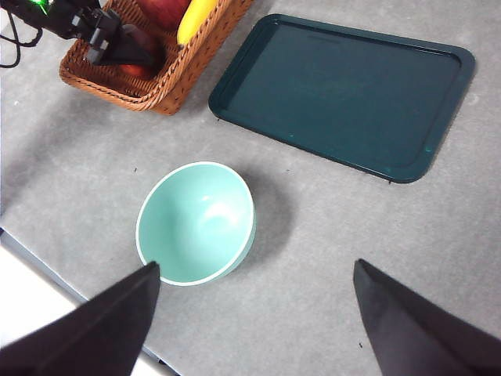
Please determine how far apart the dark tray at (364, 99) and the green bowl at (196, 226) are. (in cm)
22.7 cm
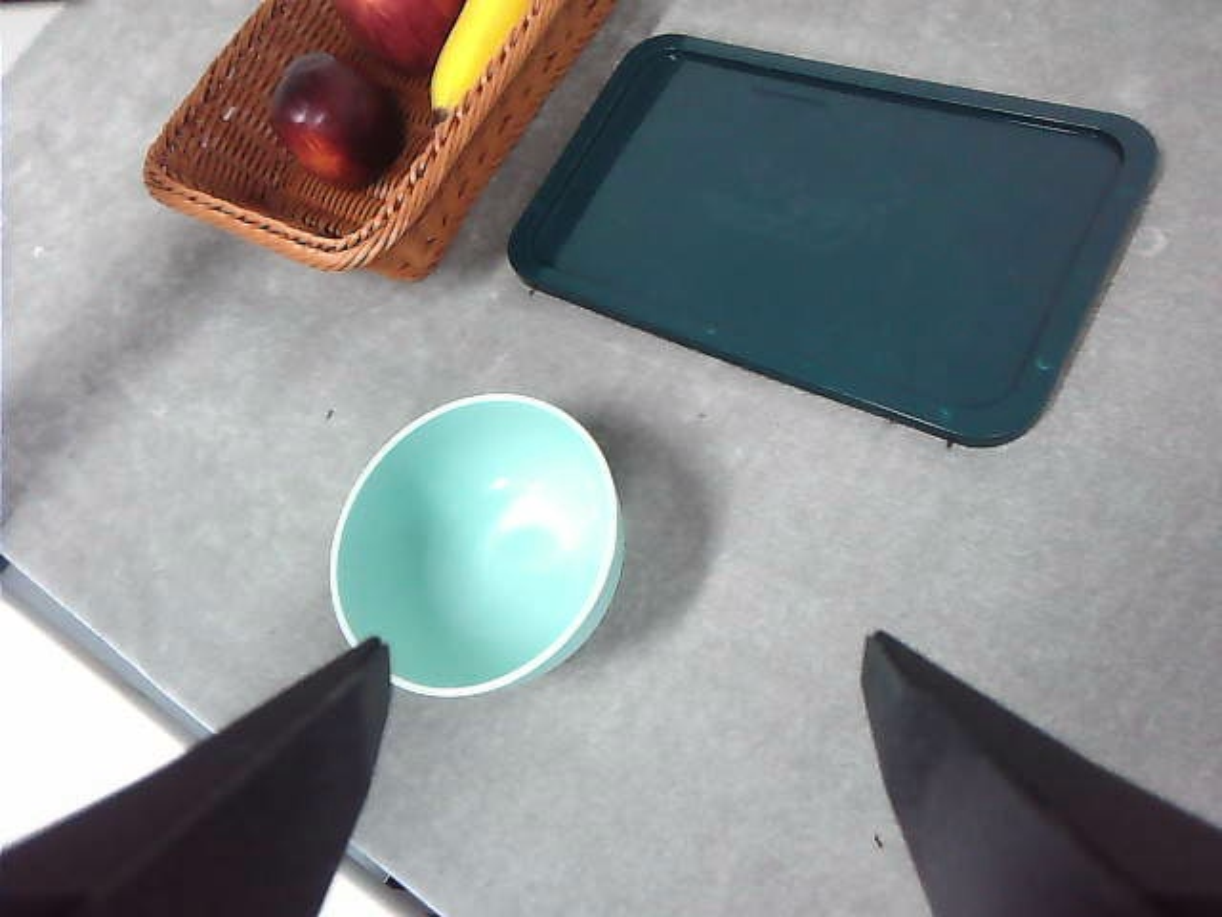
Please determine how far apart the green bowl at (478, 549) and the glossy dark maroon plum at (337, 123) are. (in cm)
25.0 cm
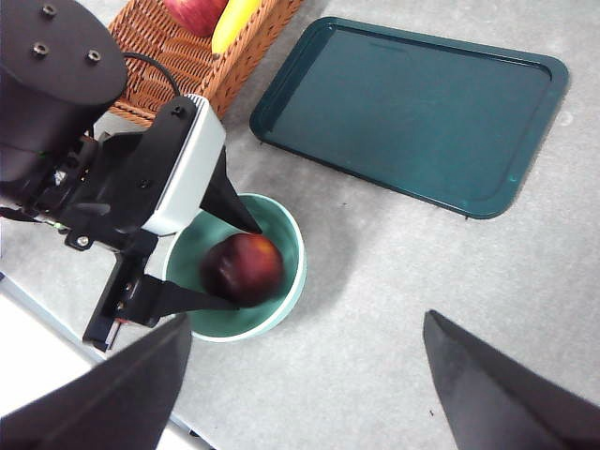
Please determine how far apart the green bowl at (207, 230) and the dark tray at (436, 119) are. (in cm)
22.6 cm
